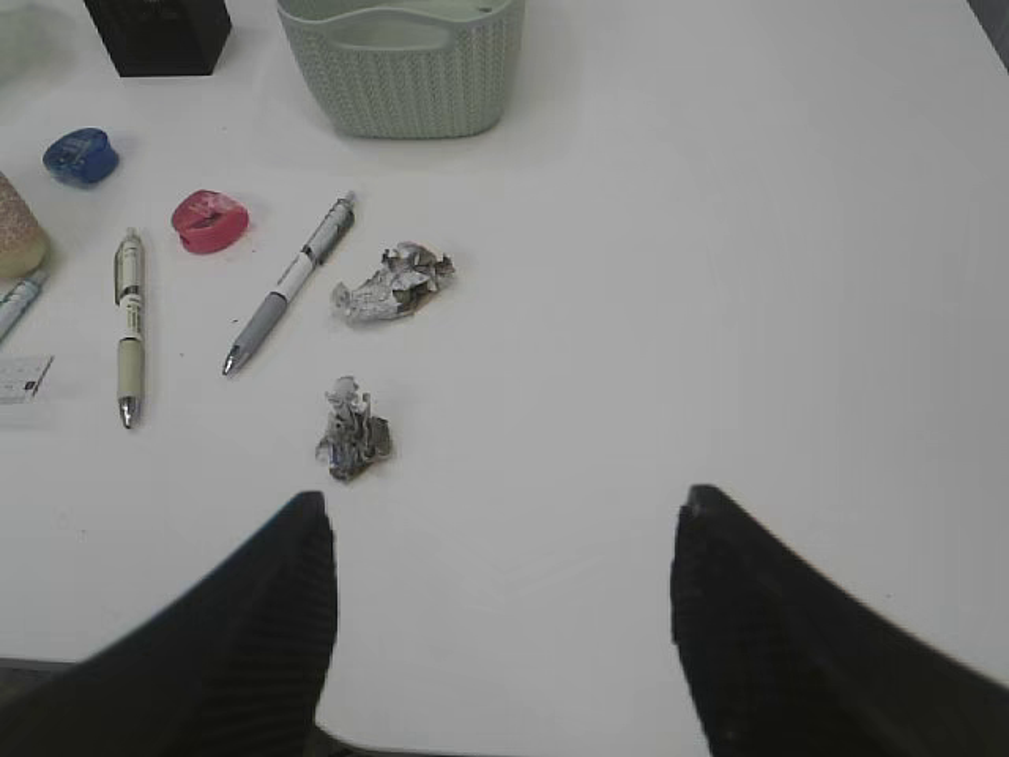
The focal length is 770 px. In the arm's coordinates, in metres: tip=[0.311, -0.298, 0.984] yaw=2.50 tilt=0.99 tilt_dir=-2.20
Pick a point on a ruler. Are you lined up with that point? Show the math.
Ruler: at (22, 374)
Spot straight below the gripper: (505, 714)
Offset right in the image ≈ -0.243 m
Offset up in the image ≈ 0.165 m
Image right, in the arm's axes = (cos(yaw), sin(yaw)) = (cos(2.50), sin(2.50)) = (-0.801, 0.598)
Image up, in the arm's axes = (-sin(yaw), cos(yaw)) = (-0.598, -0.801)
Move = offset right × image right + offset up × image up = -0.243 × (-0.801, 0.598) + 0.165 × (-0.598, -0.801) = (0.096, -0.277) m
Goal = tip + move = (0.311, -0.298) + (0.096, -0.277) = (0.407, -0.575) m
Distance to move = √(0.096² + (-0.277)²) = 0.293 m
Lined up (within 0.02 m)? 0.293 ≥ 0.02, so no
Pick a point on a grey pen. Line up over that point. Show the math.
Grey pen: at (338, 221)
Spot straight below the gripper: (505, 714)
Offset right in the image ≈ -0.097 m
Offset up in the image ≈ 0.280 m
Image right, in the arm's axes = (cos(yaw), sin(yaw)) = (cos(2.50), sin(2.50)) = (-0.801, 0.598)
Image up, in the arm's axes = (-sin(yaw), cos(yaw)) = (-0.598, -0.801)
Move = offset right × image right + offset up × image up = -0.097 × (-0.801, 0.598) + 0.280 × (-0.598, -0.801) = (-0.090, -0.282) m
Goal = tip + move = (0.311, -0.298) + (-0.090, -0.282) = (0.221, -0.580) m
Distance to move = √((-0.090)² + (-0.282)²) = 0.296 m
Lined up already (within 0.02 m)? 0.296 ≥ 0.02, so no
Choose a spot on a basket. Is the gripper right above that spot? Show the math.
Basket: at (401, 70)
Spot straight below the gripper: (505, 714)
Offset right in the image ≈ -0.056 m
Offset up in the image ≈ 0.357 m
Image right, in the arm's axes = (cos(yaw), sin(yaw)) = (cos(2.50), sin(2.50)) = (-0.801, 0.598)
Image up, in the arm's axes = (-sin(yaw), cos(yaw)) = (-0.598, -0.801)
Move = offset right × image right + offset up × image up = -0.056 × (-0.801, 0.598) + 0.357 × (-0.598, -0.801) = (-0.169, -0.319) m
Goal = tip + move = (0.311, -0.298) + (-0.169, -0.319) = (0.142, -0.617) m
Distance to move = √((-0.169)² + (-0.319)²) = 0.361 m
Lined up (within 0.02 m)? 0.361 ≥ 0.02, so no
